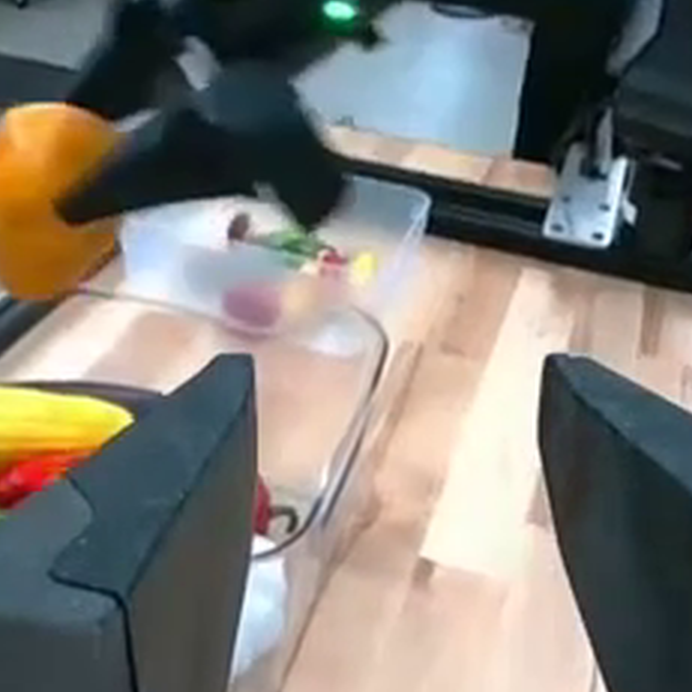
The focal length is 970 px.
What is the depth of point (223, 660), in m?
0.09
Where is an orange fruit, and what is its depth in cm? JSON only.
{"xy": [55, 139], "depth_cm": 39.7}
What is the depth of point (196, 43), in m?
0.39
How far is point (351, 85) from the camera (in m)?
3.57
